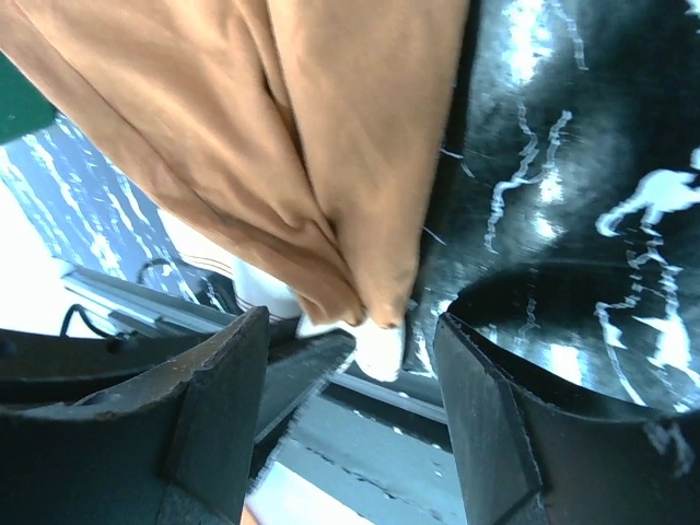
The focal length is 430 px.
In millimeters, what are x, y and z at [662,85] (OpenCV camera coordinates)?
(58, -34, 79)

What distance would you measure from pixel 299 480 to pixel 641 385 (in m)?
0.309

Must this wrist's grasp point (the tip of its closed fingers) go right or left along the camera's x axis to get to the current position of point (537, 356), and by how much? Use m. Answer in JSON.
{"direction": "right", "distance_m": 0.058}

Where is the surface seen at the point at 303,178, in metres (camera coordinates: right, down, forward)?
(-0.016, -0.027, 0.133)

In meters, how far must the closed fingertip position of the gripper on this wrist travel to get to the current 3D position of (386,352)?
0.023

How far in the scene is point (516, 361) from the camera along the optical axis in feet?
0.319

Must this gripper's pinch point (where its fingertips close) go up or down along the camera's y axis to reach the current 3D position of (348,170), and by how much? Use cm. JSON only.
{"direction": "up", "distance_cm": 4.7}

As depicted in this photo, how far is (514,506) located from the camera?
0.077 m

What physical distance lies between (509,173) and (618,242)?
0.030m

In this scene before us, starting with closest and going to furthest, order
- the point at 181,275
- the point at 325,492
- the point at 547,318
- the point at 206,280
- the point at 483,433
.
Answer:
1. the point at 483,433
2. the point at 547,318
3. the point at 206,280
4. the point at 181,275
5. the point at 325,492

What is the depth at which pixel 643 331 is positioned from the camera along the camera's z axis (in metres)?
0.106

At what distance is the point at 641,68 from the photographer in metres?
0.080

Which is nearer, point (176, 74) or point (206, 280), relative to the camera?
point (176, 74)

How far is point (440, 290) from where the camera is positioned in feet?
0.473

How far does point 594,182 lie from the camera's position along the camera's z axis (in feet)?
0.313

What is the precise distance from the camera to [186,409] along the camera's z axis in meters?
0.078

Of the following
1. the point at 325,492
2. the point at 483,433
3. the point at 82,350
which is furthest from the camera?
the point at 325,492

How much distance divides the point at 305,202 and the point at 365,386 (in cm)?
12.9

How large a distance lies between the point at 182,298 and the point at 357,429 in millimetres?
166

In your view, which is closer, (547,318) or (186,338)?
(547,318)

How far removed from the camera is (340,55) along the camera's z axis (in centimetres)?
10.3

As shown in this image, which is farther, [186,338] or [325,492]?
[325,492]

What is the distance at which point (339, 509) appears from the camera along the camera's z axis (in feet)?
1.066

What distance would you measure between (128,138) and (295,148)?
5.8cm

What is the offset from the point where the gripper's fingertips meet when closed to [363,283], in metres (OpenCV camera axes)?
(0.005, -0.014, -0.008)

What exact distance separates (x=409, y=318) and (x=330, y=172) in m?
0.066

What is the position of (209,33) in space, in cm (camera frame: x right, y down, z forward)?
(-4.1, -6.7, 12.1)
